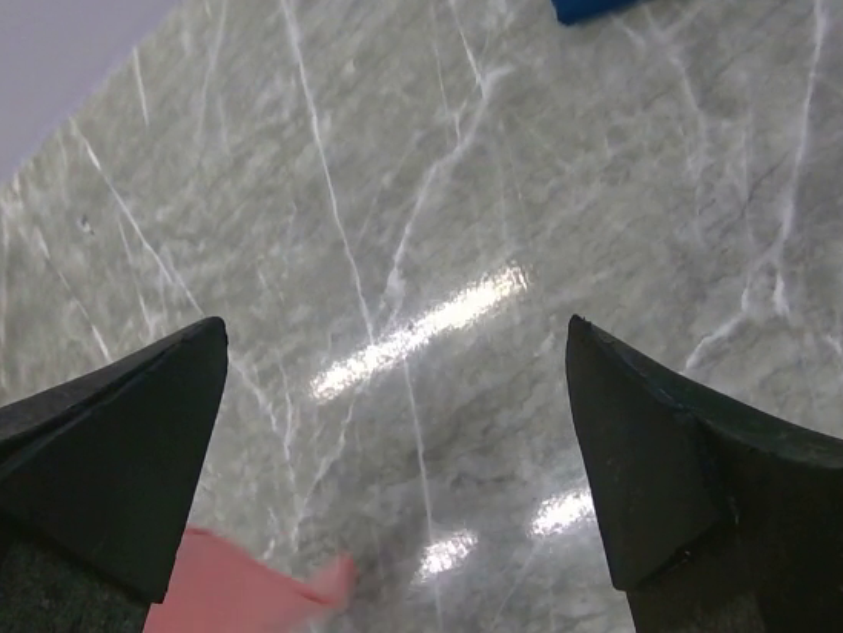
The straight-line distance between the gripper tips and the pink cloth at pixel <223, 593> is 41.1 cm.
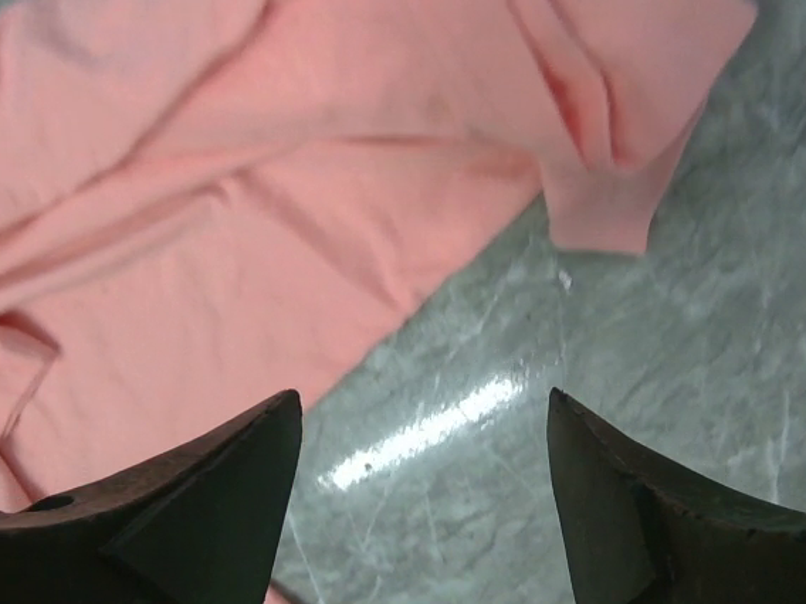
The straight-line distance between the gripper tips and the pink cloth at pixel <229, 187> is 14.9 cm.
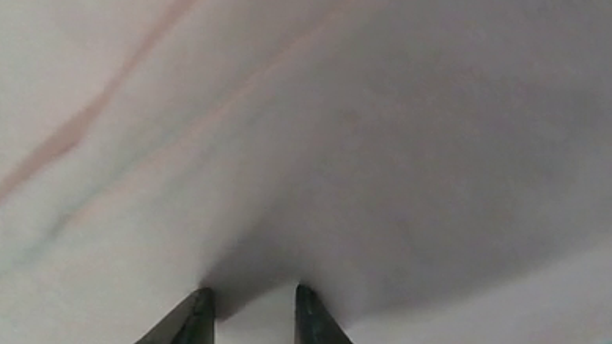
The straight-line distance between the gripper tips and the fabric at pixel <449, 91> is 6.7 cm.
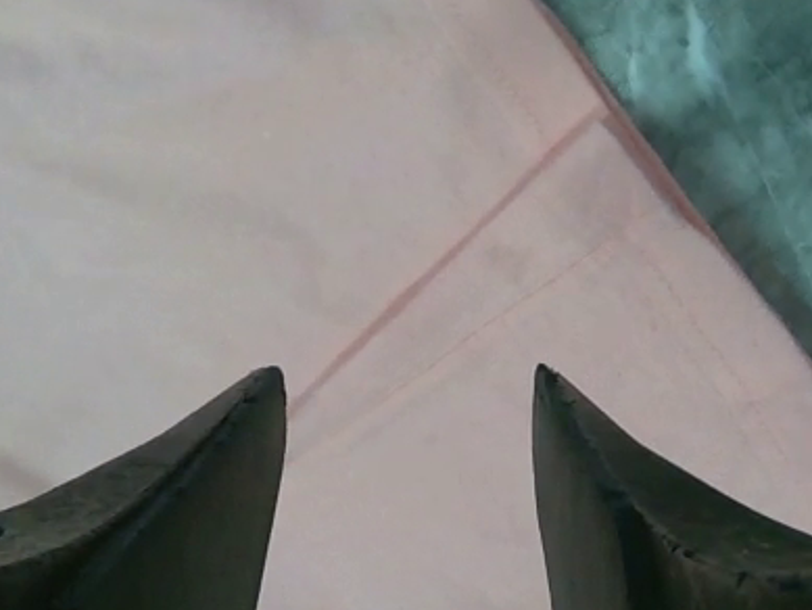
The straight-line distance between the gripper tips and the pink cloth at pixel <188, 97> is 15.0 cm.
